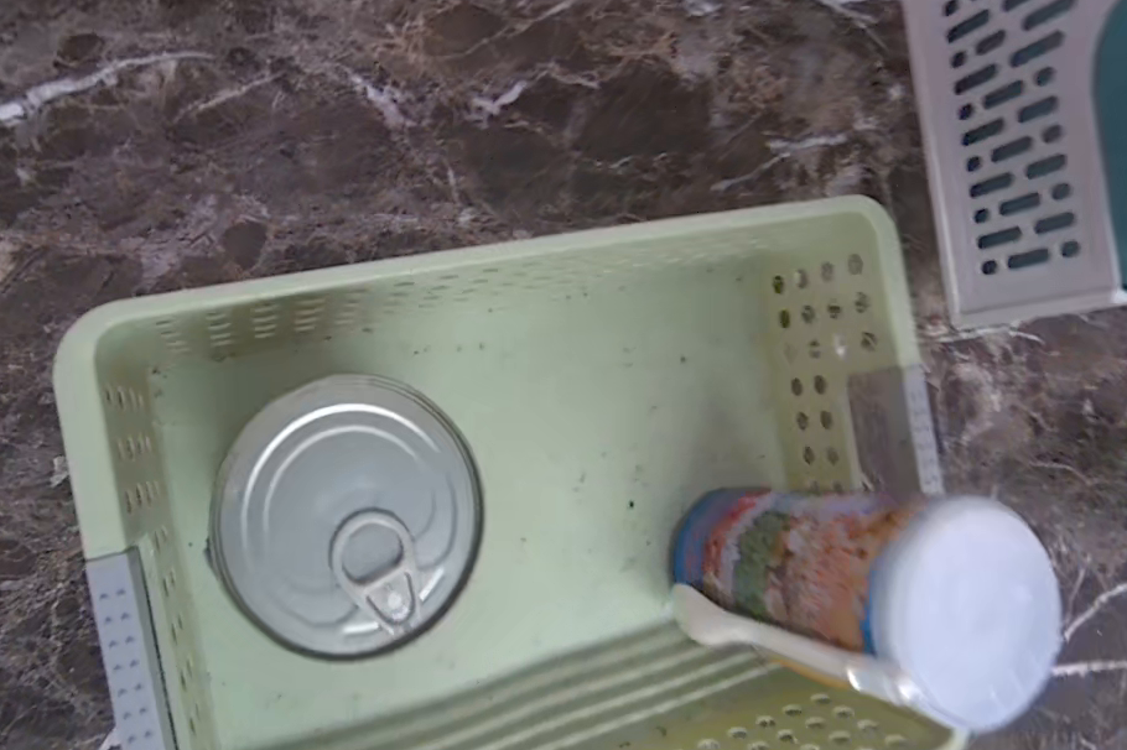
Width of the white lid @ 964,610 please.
It measures about 6 cm.
